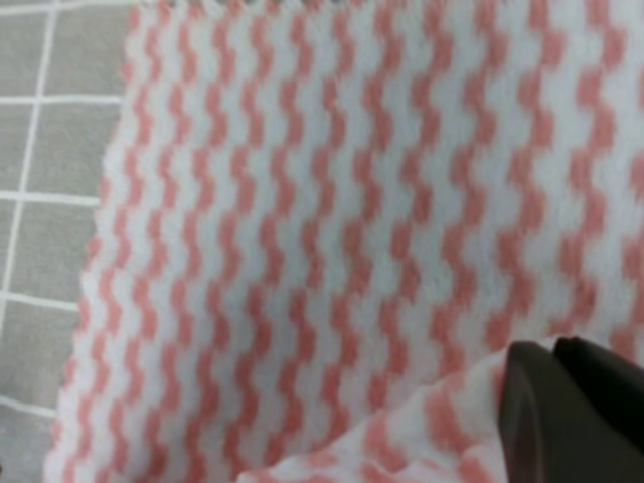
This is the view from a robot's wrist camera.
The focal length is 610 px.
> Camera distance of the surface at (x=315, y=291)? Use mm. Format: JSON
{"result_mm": 186}
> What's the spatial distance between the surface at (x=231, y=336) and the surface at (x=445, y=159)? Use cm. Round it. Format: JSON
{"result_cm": 9}
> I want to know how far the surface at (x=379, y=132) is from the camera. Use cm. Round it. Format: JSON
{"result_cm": 18}
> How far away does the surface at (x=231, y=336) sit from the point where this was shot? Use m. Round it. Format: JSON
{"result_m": 0.20}
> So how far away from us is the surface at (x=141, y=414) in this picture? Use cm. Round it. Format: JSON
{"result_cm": 21}
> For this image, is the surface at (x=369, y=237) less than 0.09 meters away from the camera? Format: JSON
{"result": false}
